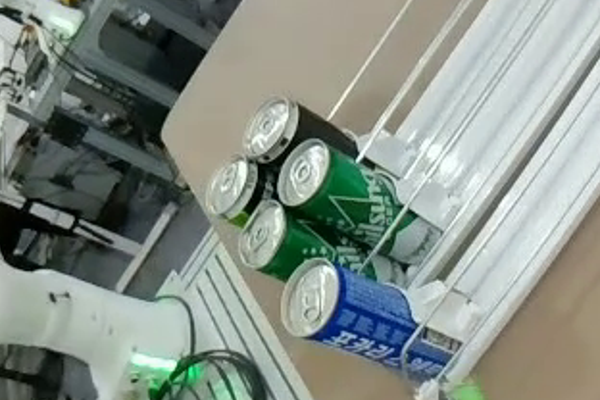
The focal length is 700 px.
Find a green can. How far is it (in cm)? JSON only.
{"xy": [327, 189], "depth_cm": 47.5}
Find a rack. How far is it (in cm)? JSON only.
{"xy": [543, 79], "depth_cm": 52.6}
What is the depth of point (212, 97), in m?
0.981
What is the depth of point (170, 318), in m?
1.054
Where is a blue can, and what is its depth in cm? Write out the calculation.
Location: (354, 314)
Opposite edges: (358, 355), (384, 285)
Apparent span = √((384 - 358)² + (355 - 285)²) = 75 px
True span ≈ 4.8 cm
Distance from the camera = focal length · true span / apparent span = 700 · 4.8 / 75 = 44.8 cm
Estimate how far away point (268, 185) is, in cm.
54.5
